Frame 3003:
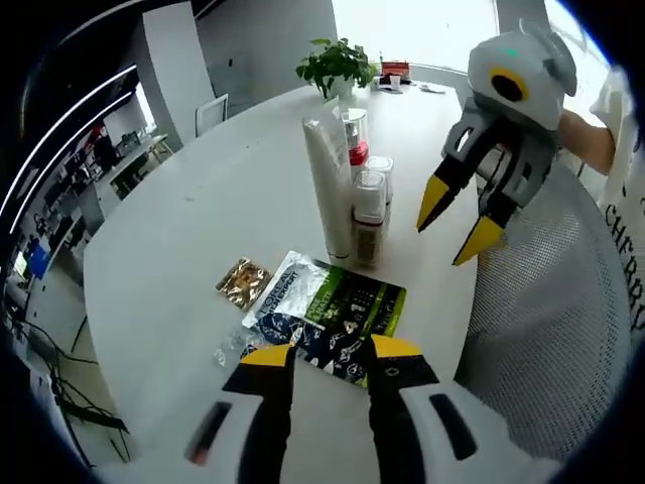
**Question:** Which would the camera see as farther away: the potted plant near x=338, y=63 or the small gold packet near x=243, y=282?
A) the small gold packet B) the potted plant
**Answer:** B

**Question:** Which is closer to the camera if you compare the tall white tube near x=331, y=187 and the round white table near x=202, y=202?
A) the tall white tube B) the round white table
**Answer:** A

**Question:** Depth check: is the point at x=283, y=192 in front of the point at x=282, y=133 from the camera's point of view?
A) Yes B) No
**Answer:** A

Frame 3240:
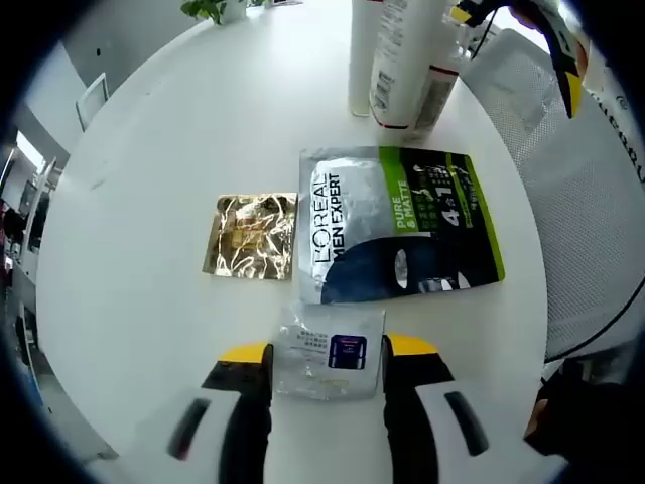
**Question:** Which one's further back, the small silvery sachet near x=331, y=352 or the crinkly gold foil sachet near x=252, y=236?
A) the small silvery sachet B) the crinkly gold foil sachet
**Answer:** B

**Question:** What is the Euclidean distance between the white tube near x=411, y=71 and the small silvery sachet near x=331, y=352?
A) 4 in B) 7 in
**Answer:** B

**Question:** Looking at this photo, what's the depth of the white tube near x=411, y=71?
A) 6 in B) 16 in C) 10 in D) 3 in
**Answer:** D

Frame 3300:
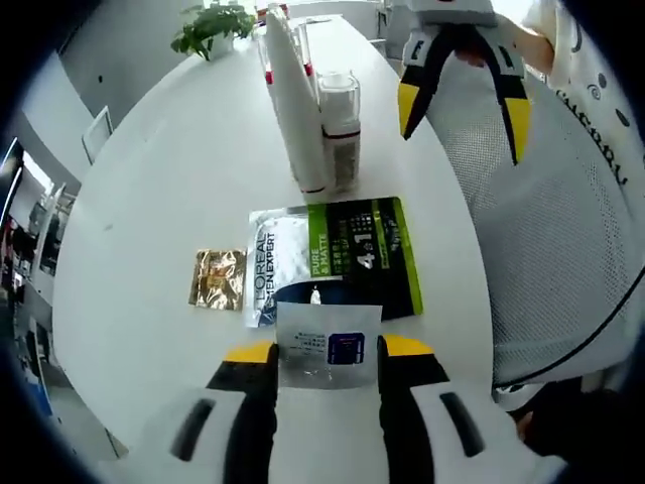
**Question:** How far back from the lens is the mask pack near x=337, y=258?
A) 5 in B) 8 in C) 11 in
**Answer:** B

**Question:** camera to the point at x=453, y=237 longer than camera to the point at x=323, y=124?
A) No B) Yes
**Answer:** B

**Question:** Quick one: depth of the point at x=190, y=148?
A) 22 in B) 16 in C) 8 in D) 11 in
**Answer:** D

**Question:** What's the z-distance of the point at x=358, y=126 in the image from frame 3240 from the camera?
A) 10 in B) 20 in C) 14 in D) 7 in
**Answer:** D

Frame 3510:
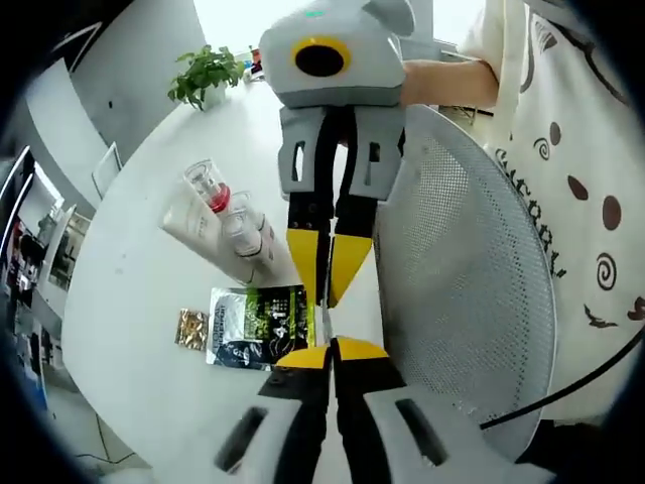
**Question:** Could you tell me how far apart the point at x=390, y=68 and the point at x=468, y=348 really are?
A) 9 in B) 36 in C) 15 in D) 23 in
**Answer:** A

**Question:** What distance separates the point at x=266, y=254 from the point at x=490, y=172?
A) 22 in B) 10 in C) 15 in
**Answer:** B

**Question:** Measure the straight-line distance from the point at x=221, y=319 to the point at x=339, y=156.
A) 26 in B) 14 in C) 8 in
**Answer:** B

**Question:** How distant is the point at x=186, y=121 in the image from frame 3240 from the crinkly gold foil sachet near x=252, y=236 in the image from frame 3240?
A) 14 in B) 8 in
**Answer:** B

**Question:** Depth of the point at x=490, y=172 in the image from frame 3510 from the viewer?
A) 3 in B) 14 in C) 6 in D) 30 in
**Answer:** C

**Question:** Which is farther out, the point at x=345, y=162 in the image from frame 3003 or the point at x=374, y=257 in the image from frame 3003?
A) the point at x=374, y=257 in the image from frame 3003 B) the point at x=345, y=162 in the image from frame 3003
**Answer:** A

